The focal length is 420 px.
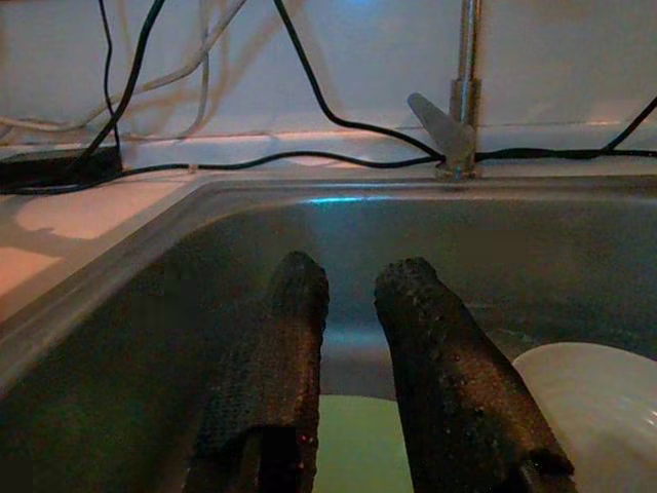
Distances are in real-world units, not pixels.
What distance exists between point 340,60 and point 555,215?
0.254 metres

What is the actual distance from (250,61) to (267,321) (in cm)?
42.5

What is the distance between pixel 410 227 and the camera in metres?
0.378

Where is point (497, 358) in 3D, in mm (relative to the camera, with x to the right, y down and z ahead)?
(27, 19, 65)

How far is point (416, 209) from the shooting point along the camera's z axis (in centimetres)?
37.3

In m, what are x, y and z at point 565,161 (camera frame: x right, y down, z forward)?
(0.238, -0.079, 0.406)

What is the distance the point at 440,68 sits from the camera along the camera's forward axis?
400 millimetres

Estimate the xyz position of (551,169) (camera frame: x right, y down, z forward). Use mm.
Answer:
(217, -69, 391)

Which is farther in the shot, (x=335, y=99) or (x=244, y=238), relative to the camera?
(x=335, y=99)

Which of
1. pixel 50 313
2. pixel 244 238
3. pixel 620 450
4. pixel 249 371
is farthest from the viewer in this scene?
pixel 244 238

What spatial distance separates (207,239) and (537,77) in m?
0.349

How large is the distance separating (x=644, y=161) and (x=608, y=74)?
0.296 feet

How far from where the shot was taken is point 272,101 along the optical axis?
0.453m

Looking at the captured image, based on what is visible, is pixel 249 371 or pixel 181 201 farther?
pixel 181 201

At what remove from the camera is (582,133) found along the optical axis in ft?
1.341

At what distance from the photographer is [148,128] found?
1.629 ft

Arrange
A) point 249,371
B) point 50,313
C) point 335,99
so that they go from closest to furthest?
point 249,371
point 50,313
point 335,99

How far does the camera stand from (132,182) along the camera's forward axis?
46.4cm

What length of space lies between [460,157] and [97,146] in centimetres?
38.1

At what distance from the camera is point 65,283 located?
259 mm

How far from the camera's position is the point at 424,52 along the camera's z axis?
39.7 cm

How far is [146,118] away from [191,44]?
0.111 metres

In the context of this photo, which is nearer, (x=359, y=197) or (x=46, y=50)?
(x=359, y=197)
